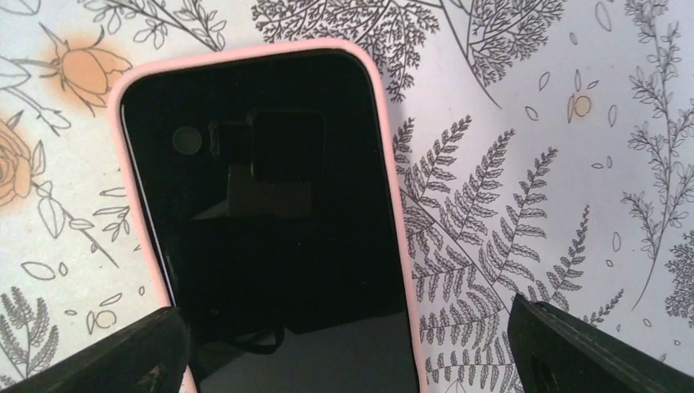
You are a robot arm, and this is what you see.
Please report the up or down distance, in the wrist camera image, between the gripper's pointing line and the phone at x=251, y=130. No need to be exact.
Up by 2 inches

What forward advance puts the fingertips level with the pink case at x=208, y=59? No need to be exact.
1 inch

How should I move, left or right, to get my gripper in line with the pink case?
Left

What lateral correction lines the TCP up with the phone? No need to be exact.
Left by 1 inch

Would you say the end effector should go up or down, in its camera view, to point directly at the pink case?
Up

